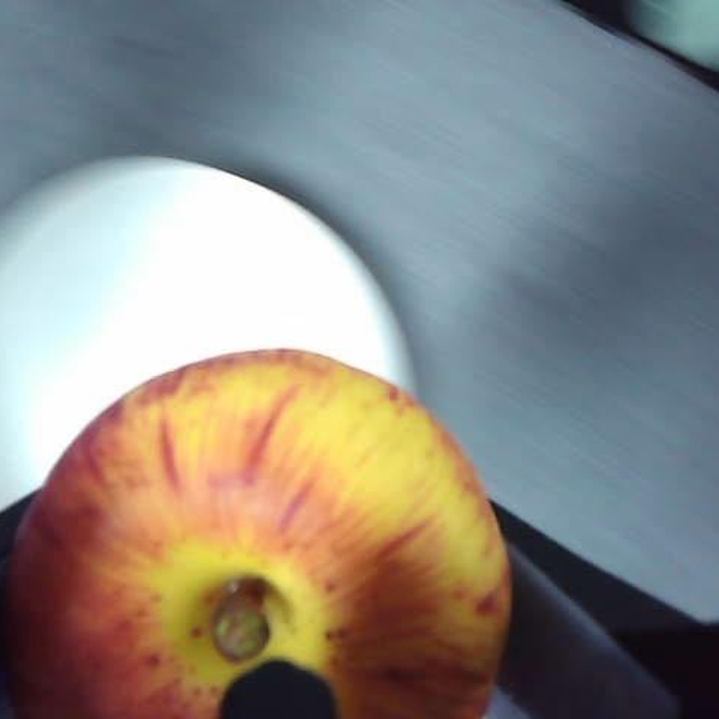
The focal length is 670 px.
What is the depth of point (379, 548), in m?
0.081
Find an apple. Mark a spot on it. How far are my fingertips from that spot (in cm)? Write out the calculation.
Where the fingertips would meet: pixel (275, 519), depth: about 12.3 cm
Apple: pixel (265, 505), depth: about 8.0 cm
Forward = object depth - fingertip depth = 8.0 - 12.3 = -4.3 cm
Right of the fingertips: about -0.1 cm
Down from the fingertips: about -1.2 cm
Distance = sqrt(forward^2 + right^2 + down^2) = sqrt((-4.3)^2 + (-0.1)^2 + (-1.2)^2) = 4.5 cm
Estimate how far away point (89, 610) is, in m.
0.082
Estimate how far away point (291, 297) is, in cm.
30.4
